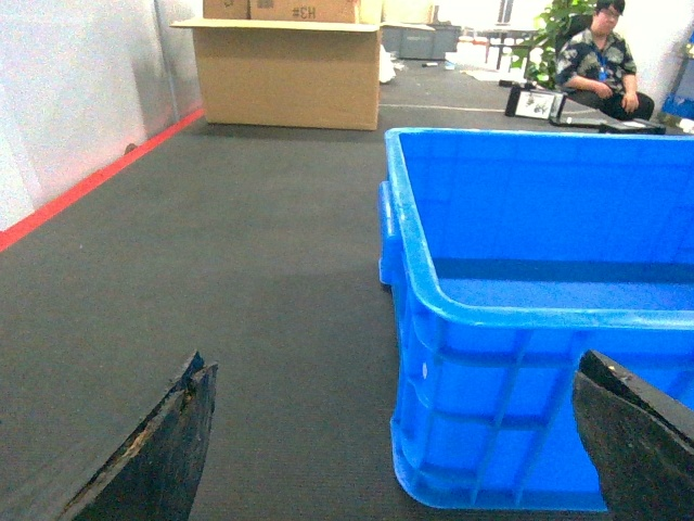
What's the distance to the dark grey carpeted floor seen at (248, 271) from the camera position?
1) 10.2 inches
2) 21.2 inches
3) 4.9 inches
2
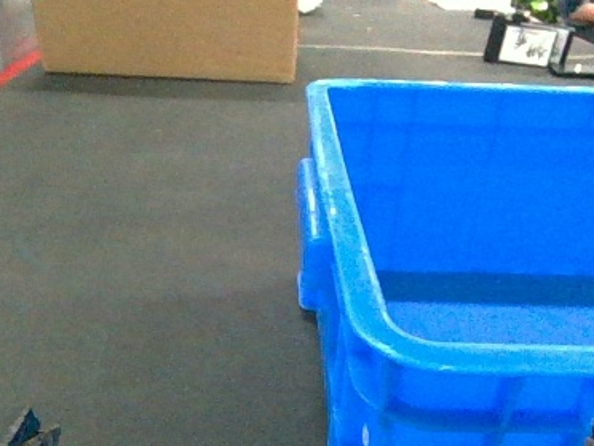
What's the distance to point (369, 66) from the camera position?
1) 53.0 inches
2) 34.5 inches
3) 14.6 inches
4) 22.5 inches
1
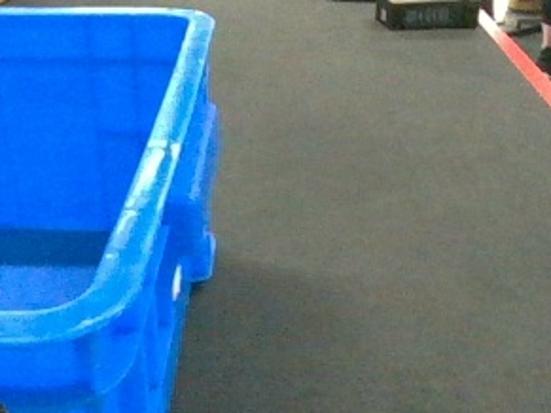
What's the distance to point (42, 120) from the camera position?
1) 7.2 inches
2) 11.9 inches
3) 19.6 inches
3
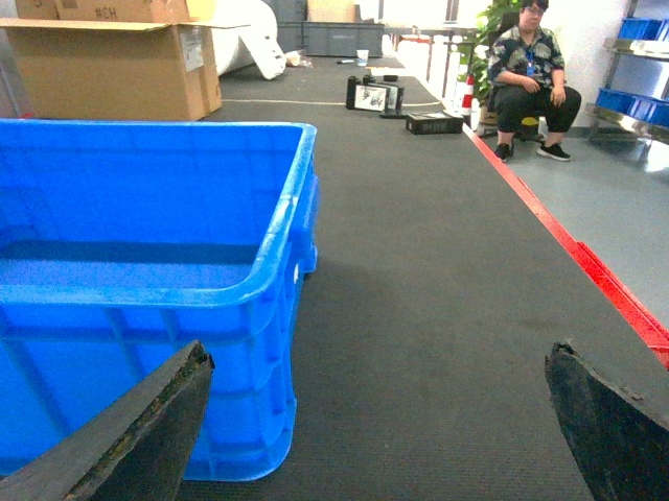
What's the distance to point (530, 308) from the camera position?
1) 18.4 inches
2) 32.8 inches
1
